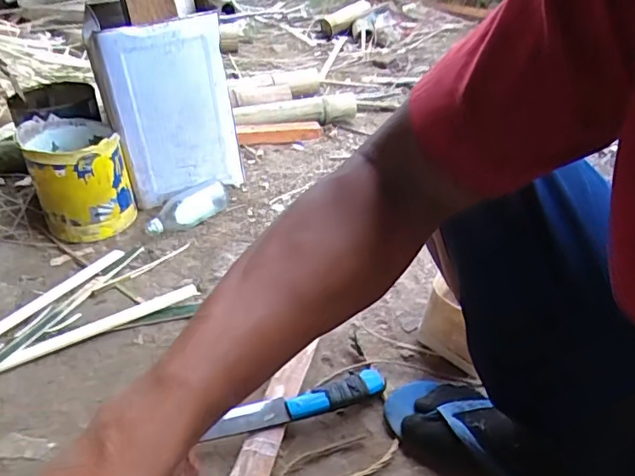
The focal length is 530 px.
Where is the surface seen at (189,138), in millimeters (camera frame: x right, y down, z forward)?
(-255, -199, 1066)

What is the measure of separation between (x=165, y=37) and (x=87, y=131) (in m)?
0.257

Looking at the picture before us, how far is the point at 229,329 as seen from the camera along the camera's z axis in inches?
10.92

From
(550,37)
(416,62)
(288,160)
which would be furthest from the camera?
(416,62)

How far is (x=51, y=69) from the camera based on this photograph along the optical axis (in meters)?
1.679

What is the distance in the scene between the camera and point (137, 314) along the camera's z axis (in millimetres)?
806

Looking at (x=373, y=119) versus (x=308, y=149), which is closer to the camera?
(x=308, y=149)

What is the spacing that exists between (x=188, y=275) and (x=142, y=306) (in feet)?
0.412

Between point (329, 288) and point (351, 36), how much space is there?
2357mm

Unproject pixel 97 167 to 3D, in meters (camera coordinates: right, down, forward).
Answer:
(-0.386, -0.124, 0.934)

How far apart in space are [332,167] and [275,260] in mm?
1015

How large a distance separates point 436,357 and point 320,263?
0.515 m

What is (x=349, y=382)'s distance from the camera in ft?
2.282

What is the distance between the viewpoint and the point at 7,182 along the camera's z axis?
1195 mm

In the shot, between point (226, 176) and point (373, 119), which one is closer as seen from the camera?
point (226, 176)

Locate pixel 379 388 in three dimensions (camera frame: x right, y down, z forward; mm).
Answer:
(82, 198, 704)

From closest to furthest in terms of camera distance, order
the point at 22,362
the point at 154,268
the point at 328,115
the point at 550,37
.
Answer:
the point at 550,37 → the point at 22,362 → the point at 154,268 → the point at 328,115

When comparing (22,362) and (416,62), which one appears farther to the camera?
(416,62)

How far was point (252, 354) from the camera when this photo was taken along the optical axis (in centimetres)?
28.3

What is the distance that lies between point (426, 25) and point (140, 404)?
8.918 feet

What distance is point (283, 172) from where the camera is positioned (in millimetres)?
1254

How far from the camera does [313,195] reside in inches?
13.21

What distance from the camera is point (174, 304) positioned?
82.7 cm
